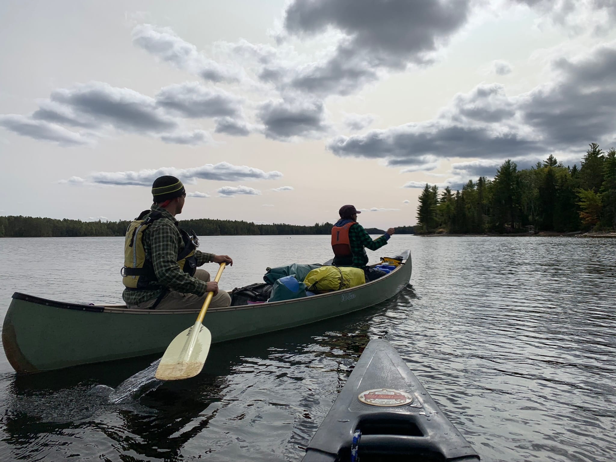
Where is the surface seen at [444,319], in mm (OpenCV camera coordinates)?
(3140, 2039, 8594)

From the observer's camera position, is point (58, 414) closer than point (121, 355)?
Yes

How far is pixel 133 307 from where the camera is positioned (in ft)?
17.8

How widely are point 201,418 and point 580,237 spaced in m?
66.8

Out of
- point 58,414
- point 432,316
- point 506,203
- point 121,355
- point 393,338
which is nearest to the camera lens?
point 58,414

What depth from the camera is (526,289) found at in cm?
1238

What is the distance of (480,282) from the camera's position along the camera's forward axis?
14234mm

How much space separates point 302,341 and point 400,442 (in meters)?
4.65

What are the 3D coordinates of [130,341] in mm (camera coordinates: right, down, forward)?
(-2519, 1566, 5305)

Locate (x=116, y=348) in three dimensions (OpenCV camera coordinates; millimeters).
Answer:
(-2690, 1644, 5238)

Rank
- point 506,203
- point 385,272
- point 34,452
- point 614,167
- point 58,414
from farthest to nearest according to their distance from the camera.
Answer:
point 506,203 → point 614,167 → point 385,272 → point 58,414 → point 34,452

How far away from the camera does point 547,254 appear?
26.3 metres

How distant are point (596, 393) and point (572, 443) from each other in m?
1.45

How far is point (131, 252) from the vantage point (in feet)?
16.6

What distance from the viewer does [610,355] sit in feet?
18.9

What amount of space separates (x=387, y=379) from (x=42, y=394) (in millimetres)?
4048

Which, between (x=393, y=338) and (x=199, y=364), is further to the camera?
(x=393, y=338)

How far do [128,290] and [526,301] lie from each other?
10.0 metres

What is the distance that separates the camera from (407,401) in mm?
3006

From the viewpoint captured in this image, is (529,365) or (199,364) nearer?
(199,364)

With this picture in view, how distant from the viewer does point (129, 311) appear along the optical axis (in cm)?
508

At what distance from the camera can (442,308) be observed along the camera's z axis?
9.81m

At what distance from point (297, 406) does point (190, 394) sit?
133 centimetres
